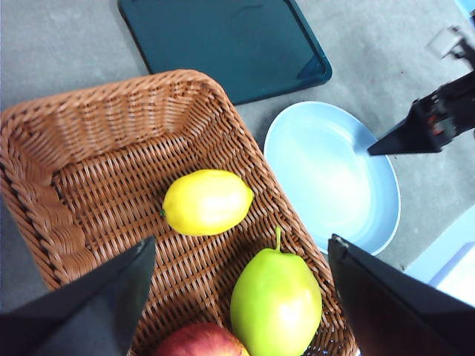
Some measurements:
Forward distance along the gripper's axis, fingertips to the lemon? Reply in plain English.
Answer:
Roughly 0.135 m.
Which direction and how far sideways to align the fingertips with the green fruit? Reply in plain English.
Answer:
0.026 m right, approximately.
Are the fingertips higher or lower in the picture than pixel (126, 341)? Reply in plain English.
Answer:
In the picture, the fingertips appear higher than pixel (126, 341).
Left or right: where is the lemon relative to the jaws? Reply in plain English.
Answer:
I'm going with left.
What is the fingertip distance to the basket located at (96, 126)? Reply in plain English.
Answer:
About 0.210 m from the basket.
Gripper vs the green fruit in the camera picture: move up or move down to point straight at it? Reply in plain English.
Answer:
Needs to go down.
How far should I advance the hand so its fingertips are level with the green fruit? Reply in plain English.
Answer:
Close to 0.095 m.
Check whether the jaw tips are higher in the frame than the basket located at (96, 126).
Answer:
No.
